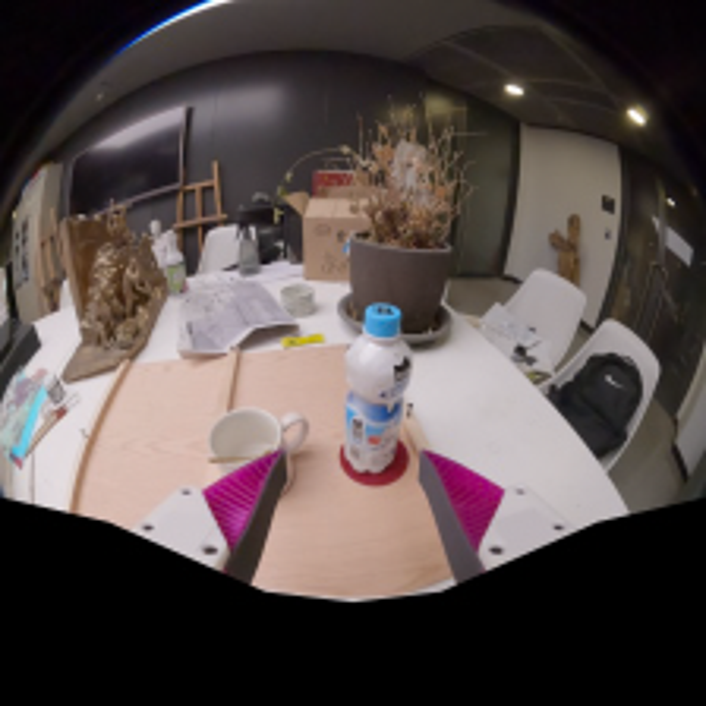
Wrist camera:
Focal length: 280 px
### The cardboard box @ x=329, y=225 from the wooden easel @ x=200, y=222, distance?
~1.836 m

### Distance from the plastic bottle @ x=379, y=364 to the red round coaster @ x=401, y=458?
~0.170 m

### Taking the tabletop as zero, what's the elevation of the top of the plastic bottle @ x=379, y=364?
~0.200 m

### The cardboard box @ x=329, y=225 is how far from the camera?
~0.785 m

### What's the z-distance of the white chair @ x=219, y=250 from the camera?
~1.574 m

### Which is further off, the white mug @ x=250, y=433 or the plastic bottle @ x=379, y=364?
the white mug

